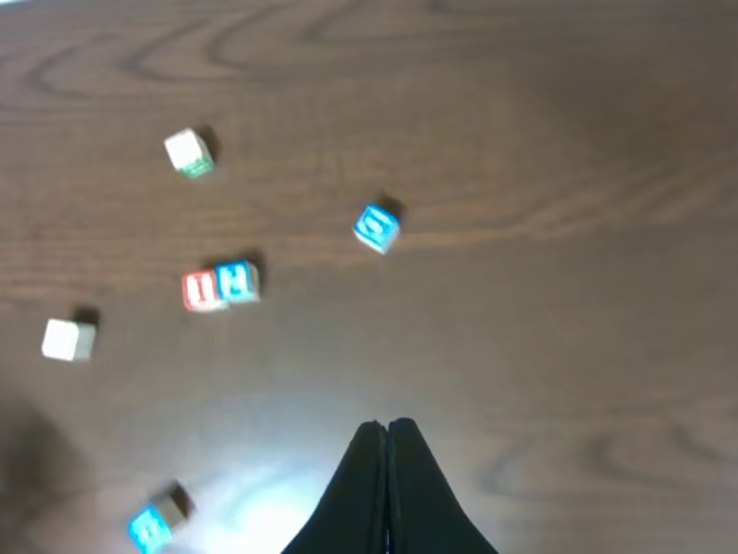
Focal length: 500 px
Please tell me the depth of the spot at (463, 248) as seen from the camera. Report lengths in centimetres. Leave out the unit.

46.9

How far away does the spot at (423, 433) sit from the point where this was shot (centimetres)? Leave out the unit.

44.9

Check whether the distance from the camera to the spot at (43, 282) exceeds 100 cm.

no

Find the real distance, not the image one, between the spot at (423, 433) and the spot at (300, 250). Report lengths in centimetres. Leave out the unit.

20.7

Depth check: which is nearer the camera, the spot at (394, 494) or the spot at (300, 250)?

spot at (394, 494)

